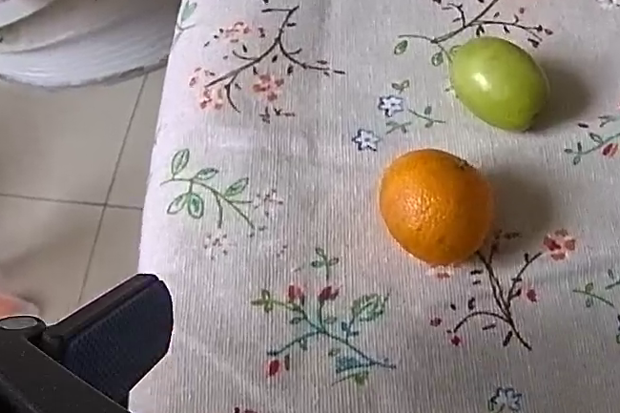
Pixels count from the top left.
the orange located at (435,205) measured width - 0.036 meters
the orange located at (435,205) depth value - 0.194 meters
